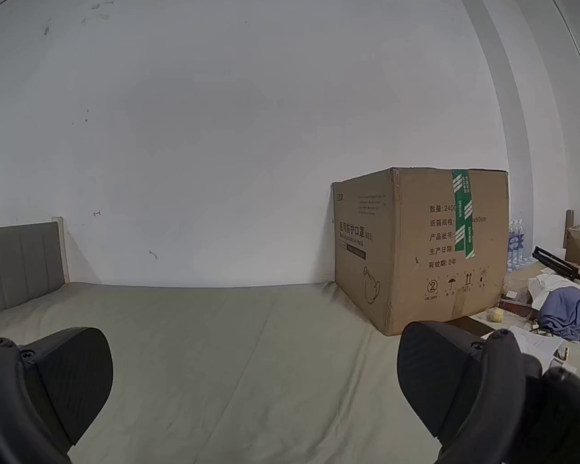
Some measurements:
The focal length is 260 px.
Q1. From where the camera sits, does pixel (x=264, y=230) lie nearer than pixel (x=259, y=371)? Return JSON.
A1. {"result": false}

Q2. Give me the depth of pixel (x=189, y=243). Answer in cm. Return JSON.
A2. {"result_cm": 121.8}

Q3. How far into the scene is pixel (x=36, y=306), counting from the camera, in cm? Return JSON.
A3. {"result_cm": 70.3}

